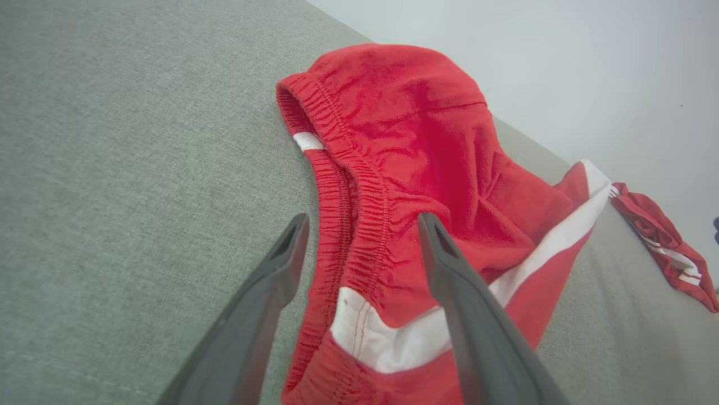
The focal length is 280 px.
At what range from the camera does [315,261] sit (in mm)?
152

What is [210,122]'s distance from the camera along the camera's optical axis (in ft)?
0.532

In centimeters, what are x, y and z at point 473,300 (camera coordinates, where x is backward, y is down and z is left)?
(-7.1, 2.2, -3.0)

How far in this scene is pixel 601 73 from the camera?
0.542m

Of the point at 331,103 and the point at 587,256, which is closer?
the point at 331,103

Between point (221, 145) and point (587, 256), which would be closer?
point (221, 145)

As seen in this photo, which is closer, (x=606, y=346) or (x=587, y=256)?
(x=606, y=346)

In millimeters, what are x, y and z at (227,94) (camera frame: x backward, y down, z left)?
(-178, -80, 88)

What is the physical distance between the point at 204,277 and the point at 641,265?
1.619 feet

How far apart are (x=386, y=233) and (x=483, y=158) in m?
0.089

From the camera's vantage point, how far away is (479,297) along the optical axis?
0.071m

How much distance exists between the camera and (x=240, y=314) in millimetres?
67

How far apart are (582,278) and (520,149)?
195 mm

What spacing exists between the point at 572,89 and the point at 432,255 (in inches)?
28.13

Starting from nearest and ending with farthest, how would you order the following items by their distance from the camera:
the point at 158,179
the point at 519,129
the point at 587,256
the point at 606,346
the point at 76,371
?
the point at 76,371 → the point at 158,179 → the point at 606,346 → the point at 587,256 → the point at 519,129

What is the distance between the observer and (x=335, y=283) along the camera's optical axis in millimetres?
143

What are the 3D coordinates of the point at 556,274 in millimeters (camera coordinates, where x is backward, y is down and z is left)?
(-167, 37, -123)

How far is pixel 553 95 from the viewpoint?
586 millimetres

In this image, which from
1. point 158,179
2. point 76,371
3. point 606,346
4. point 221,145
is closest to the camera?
point 76,371

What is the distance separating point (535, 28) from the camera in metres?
0.509

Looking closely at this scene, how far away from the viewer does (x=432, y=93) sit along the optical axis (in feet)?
0.563

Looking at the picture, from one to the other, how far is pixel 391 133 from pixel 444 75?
0.049 m
